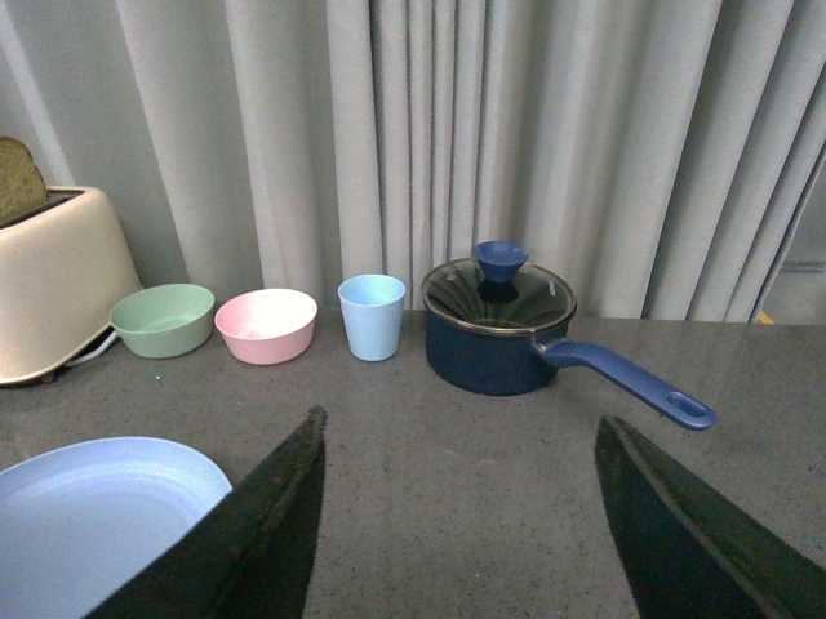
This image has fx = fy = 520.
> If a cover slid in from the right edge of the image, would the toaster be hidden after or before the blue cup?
after
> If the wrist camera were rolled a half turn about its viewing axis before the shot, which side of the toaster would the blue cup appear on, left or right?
left
